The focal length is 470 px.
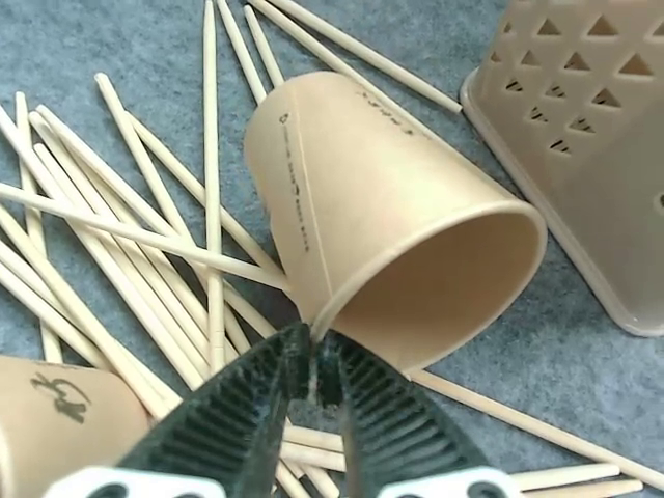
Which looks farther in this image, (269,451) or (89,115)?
(89,115)

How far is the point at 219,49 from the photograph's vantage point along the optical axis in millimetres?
229

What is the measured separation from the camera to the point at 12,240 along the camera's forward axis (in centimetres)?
18.8

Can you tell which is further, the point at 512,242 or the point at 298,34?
the point at 298,34

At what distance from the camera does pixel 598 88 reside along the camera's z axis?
153mm

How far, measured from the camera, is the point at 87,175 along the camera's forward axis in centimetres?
20.2

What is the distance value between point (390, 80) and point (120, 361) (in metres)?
0.17

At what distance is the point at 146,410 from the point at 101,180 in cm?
9.9

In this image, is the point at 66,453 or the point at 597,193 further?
the point at 597,193

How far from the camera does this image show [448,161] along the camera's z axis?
118mm

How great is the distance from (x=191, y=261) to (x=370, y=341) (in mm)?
82

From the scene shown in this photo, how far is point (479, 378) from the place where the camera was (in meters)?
0.19

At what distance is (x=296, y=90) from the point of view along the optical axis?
0.15m

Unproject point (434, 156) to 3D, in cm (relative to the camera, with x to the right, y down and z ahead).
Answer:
(2.3, -2.4, 11.8)

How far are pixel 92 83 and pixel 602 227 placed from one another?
0.23m

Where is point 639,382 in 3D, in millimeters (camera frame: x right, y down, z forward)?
(121, 54, 192)

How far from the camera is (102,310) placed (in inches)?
7.43

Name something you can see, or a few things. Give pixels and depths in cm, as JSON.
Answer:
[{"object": "tipped cup", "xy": [384, 197], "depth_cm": 10.8}]
